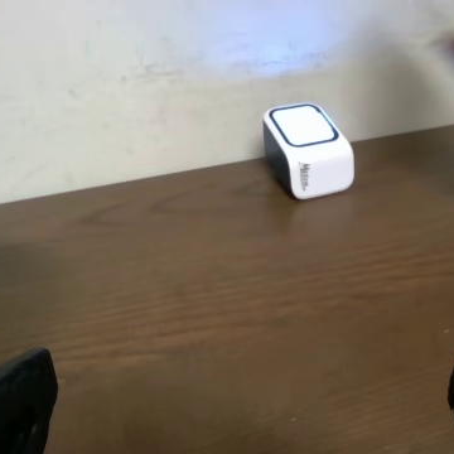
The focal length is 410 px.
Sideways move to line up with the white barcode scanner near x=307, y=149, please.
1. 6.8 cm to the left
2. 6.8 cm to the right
2.
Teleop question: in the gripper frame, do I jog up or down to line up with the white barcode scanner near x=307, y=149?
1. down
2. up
1.
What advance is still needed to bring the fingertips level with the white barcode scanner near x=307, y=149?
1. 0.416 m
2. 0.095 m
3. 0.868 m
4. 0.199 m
1.
